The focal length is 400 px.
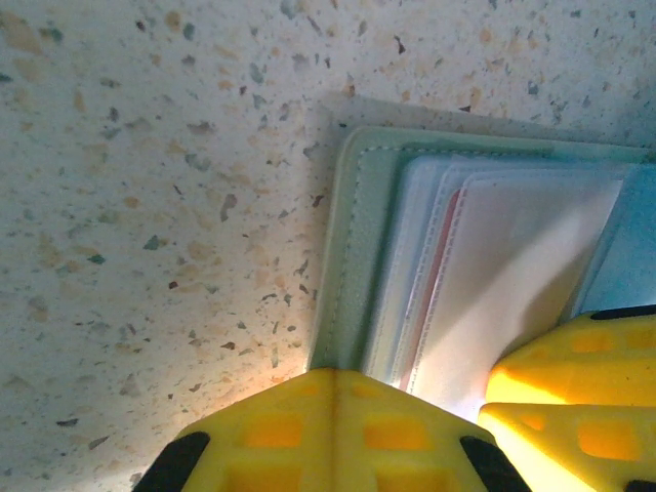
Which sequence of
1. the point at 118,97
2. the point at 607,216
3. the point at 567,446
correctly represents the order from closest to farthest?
the point at 118,97, the point at 567,446, the point at 607,216

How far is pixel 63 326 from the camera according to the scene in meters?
0.065

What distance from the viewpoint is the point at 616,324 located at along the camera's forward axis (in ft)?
0.367

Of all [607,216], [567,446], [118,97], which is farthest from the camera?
[607,216]

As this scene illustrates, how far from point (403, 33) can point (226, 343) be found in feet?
0.225

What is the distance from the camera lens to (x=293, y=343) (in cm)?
8.8

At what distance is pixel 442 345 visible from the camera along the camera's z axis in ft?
0.331

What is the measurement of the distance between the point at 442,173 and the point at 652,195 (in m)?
0.089

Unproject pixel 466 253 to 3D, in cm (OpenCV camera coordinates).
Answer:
(3.2, 0.2, 9.2)

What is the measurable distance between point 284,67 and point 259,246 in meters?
0.032

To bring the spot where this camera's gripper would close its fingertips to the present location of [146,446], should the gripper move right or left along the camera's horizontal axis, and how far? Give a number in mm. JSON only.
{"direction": "left", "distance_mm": 39}

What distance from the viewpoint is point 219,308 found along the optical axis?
7.7 cm

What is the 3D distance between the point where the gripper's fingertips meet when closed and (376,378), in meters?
0.011

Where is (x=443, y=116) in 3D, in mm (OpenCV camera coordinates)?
(24, -27, 83)

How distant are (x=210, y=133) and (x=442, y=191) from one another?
0.047 m

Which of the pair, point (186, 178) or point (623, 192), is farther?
point (623, 192)

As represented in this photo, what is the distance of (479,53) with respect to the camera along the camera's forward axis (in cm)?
8.1

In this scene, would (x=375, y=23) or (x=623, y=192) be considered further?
(x=623, y=192)

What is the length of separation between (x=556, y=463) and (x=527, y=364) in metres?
0.036

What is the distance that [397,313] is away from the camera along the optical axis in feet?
0.302

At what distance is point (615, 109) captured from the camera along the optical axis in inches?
4.22

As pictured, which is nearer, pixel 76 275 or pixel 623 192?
pixel 76 275

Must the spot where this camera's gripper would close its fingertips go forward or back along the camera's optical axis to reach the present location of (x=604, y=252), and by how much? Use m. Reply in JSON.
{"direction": "forward", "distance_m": 0.028}

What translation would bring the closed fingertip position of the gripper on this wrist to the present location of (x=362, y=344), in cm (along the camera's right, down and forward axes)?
(0.7, -1.1, 0.0)

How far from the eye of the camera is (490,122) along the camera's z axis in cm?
9.0

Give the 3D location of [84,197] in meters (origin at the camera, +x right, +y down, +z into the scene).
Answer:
(-0.037, -0.007, 0.060)
